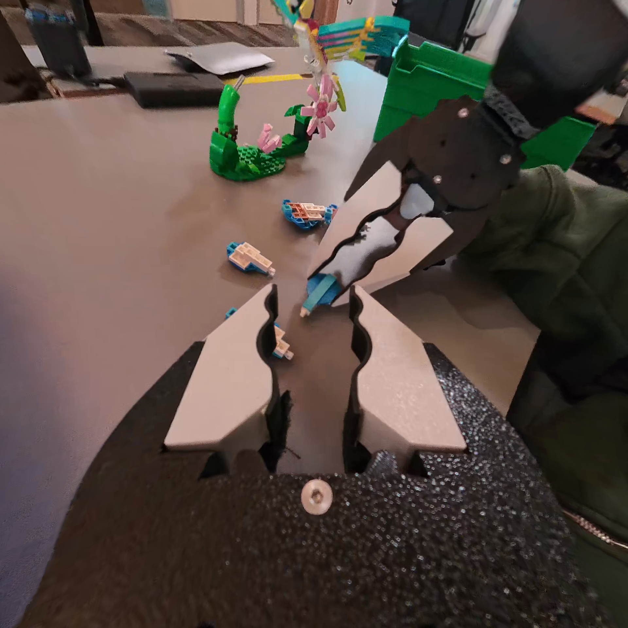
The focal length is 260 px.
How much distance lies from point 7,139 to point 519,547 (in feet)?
1.505

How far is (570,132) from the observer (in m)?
0.348

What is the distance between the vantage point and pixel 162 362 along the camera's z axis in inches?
6.71

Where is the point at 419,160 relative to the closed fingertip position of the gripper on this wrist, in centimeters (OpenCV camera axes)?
(7.2, -9.0, 2.8)

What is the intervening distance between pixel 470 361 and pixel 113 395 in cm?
25.7

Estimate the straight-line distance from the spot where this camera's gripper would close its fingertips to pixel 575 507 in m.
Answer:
0.268

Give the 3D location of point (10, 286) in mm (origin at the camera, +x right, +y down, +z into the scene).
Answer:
(-206, -19, 179)

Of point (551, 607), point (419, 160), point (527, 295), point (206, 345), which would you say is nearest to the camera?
point (551, 607)

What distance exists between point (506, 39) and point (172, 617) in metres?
0.193

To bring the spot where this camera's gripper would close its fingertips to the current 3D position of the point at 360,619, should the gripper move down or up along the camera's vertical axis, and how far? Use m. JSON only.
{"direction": "down", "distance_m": 0.058}

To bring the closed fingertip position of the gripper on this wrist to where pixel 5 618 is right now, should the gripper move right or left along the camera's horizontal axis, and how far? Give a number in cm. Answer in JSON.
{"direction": "left", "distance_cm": 12.1}

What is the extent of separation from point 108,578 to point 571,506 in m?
0.307

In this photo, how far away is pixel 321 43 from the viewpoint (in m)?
0.276

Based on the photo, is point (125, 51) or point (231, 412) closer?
point (231, 412)

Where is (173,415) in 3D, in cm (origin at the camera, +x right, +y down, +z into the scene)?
(-3.6, 2.6, 6.8)

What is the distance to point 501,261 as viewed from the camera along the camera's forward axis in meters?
0.260

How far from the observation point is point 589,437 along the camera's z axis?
0.786 feet

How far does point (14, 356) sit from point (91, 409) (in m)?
0.059

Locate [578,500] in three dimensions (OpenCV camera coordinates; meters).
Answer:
(0.209, 0.147, 0.208)

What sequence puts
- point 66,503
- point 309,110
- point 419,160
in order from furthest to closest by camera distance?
point 309,110
point 419,160
point 66,503

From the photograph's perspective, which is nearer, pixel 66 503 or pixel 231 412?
pixel 231 412

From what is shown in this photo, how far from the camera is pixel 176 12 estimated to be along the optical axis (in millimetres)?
2896

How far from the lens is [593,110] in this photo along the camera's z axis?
115.7 centimetres

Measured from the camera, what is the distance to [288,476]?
0.053 metres

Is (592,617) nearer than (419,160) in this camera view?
Yes

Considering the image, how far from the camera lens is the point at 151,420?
0.067 metres

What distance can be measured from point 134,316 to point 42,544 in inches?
4.76
